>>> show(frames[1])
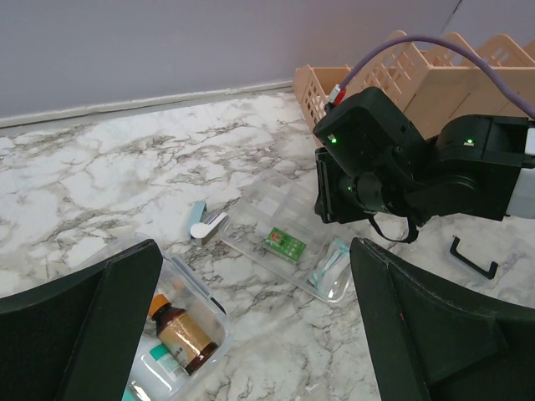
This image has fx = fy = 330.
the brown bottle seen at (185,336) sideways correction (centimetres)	8.9 to the left
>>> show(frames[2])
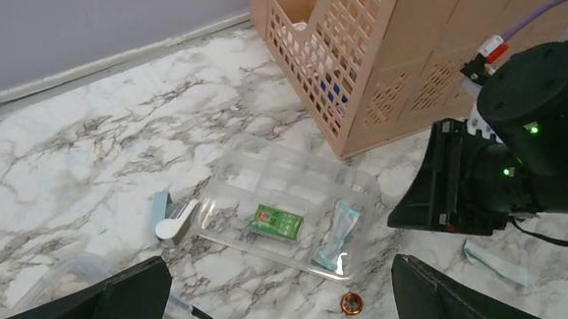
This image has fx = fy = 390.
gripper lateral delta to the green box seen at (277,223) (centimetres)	1.6 to the left
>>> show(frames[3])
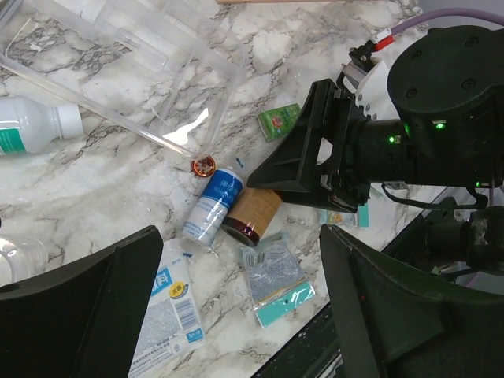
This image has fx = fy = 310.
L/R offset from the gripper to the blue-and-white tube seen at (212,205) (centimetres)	3.5 to the left
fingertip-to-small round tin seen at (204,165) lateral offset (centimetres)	4.6 to the left
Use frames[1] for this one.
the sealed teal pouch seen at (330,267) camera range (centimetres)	48.9
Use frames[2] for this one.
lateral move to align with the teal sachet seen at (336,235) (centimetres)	5.7 to the right
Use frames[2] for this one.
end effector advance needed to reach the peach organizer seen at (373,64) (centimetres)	29.2
